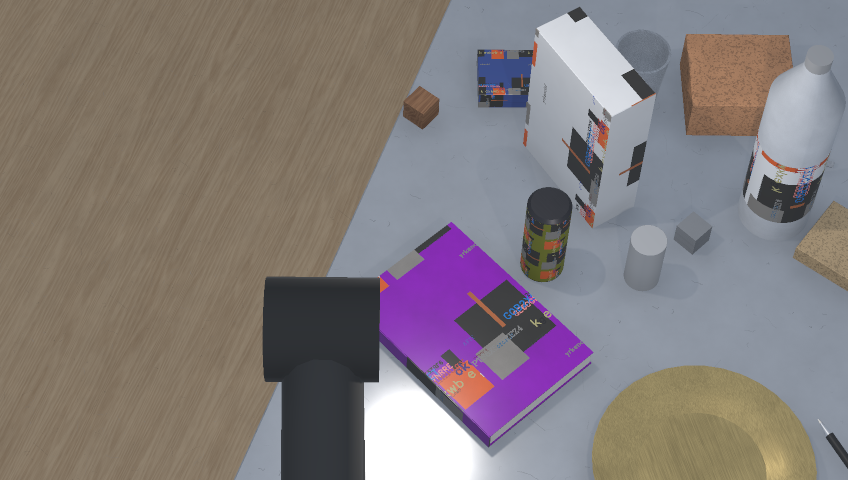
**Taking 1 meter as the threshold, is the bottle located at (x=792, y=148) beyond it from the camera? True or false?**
True.

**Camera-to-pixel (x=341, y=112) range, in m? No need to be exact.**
3.7 meters.

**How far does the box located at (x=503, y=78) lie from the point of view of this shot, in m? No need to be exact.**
2.5 meters.

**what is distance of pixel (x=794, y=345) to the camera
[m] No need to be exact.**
2.4 meters.

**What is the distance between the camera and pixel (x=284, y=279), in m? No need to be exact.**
1.5 meters.

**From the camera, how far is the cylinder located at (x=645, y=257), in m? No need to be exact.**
2.3 meters.

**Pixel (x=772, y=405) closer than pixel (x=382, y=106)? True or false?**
True.

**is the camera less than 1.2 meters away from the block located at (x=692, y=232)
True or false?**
False.

